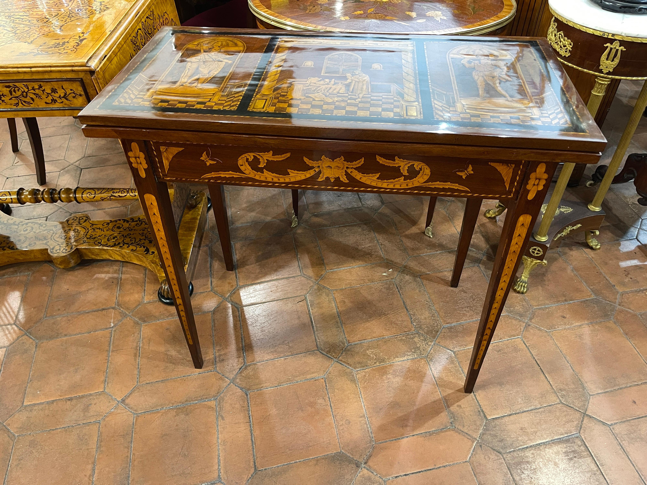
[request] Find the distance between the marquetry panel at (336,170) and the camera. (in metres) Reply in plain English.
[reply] From the viewpoint of this photo, the marquetry panel at (336,170) is 0.97 m away.
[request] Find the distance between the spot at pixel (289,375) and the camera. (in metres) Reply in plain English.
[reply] From the viewpoint of this photo, the spot at pixel (289,375) is 1.36 m away.
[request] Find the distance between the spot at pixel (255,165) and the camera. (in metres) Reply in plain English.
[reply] From the viewpoint of this photo, the spot at pixel (255,165) is 0.98 m away.
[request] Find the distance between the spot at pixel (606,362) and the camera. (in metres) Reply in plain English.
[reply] From the viewpoint of this photo, the spot at pixel (606,362) is 1.37 m away.
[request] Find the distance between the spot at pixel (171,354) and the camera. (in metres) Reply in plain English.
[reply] From the viewpoint of this photo, the spot at pixel (171,354) is 1.41 m away.
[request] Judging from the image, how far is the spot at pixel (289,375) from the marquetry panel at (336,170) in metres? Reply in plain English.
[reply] Measured point to point, the spot at pixel (289,375) and the marquetry panel at (336,170) are 0.59 m apart.
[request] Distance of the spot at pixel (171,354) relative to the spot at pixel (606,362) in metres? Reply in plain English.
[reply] A straight line from the spot at pixel (606,362) to the spot at pixel (171,354) would be 1.04 m long.
